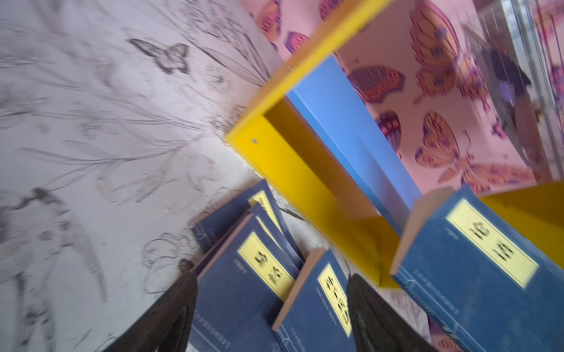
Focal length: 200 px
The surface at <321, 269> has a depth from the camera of 28.1 cm.
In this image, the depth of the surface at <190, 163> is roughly 26.4 cm.
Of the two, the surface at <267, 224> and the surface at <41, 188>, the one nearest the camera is the surface at <41, 188>.
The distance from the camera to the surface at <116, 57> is 23.6 cm.
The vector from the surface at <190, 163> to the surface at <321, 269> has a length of 22.7 cm.
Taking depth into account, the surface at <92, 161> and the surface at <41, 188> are 4.2 cm apart.
